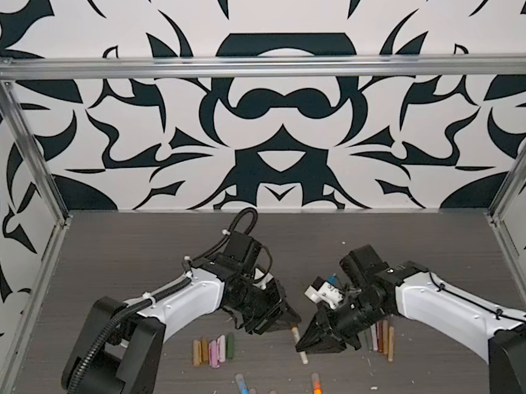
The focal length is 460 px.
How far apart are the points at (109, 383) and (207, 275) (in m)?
0.231
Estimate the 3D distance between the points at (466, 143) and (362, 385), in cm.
63.9
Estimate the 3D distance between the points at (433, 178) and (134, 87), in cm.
76.8
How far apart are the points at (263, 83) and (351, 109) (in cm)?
21.3
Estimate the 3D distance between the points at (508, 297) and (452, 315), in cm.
60.6
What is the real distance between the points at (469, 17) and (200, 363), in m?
0.865
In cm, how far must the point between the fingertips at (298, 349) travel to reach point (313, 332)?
4.5
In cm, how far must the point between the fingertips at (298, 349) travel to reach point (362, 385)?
17.1
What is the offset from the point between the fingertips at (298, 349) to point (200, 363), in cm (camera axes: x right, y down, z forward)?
-19.4, 4.7, 9.3
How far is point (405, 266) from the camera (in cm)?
70.9
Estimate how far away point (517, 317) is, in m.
0.536
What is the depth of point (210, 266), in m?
0.729
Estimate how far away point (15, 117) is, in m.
1.023
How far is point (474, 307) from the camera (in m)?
0.574
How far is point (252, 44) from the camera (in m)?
0.932
